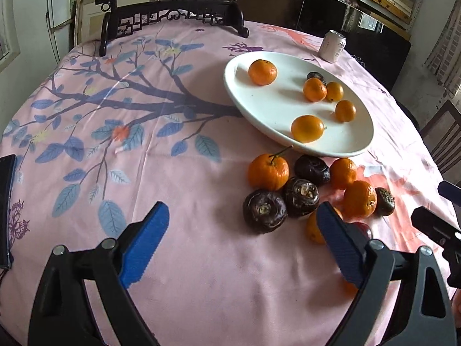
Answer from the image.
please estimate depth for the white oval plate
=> 28.8 cm
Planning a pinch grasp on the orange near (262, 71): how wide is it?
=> 4.4 cm
